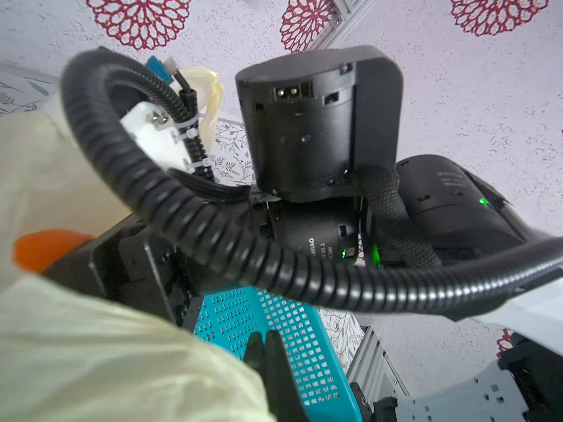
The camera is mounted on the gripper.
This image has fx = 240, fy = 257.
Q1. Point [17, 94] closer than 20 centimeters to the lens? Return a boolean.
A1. False

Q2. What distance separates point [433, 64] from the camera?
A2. The depth is 59.4 centimeters.

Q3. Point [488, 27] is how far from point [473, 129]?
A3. That's roughly 19.9 centimeters.

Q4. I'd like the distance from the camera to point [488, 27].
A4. 53.6 centimeters, roughly.

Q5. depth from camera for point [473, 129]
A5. It's roughly 56.9 centimeters from the lens.

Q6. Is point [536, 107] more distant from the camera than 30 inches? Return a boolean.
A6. False

